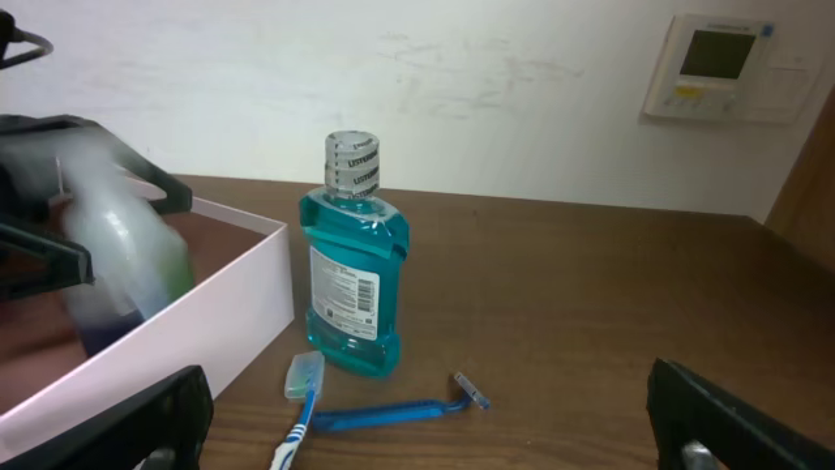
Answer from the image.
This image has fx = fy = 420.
**Which of the blue razor at (329, 422) or the mouthwash at (355, 227) has the larger y coordinate if y increases downward in the image?**
the blue razor

**Do you disagree or agree: the gripper isn't to the right of the toothbrush at (305, 374) in the wrist camera image.**
disagree

